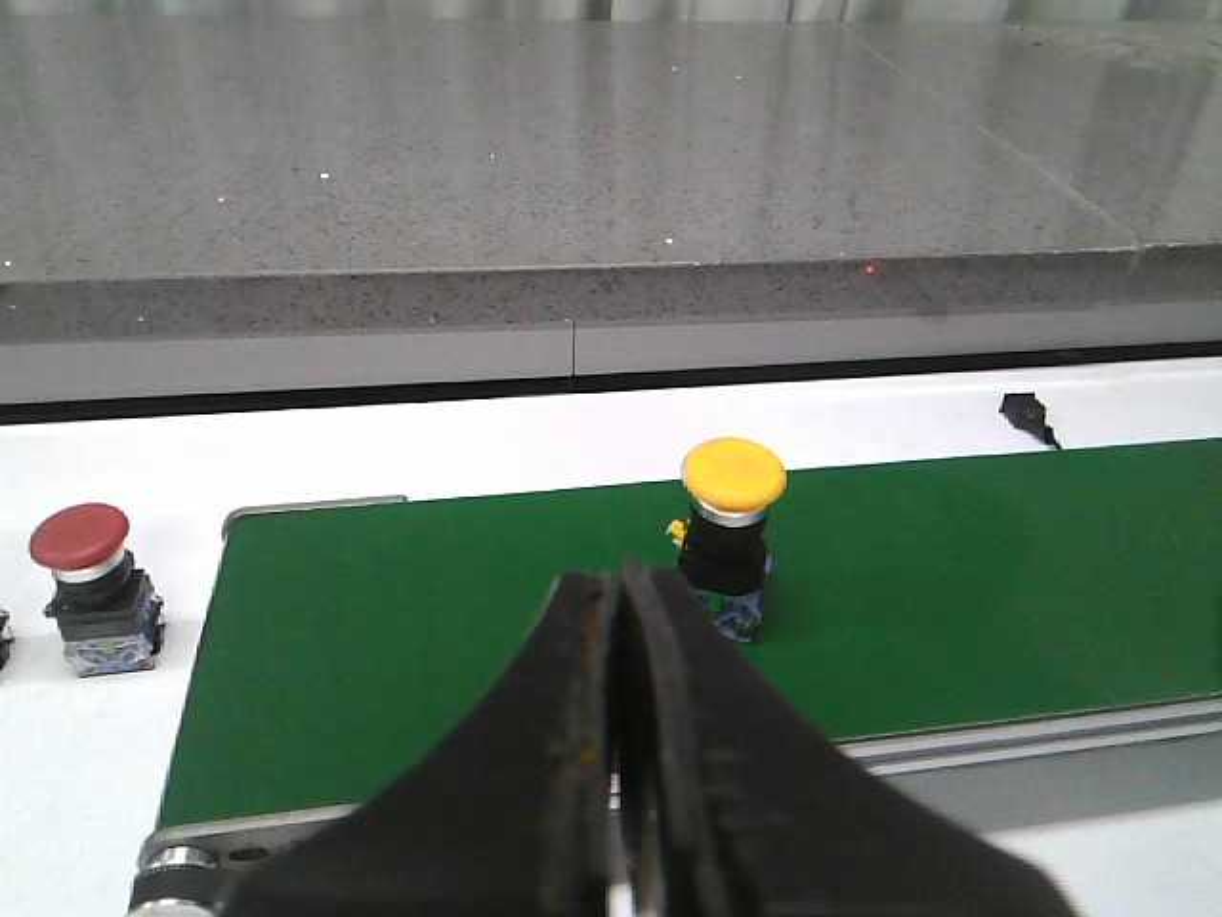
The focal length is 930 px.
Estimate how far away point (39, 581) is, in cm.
47.8
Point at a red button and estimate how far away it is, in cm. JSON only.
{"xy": [83, 535], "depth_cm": 39.8}
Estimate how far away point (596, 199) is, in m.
0.659
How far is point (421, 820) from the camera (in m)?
0.064
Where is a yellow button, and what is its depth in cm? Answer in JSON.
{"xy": [732, 472], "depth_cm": 32.9}
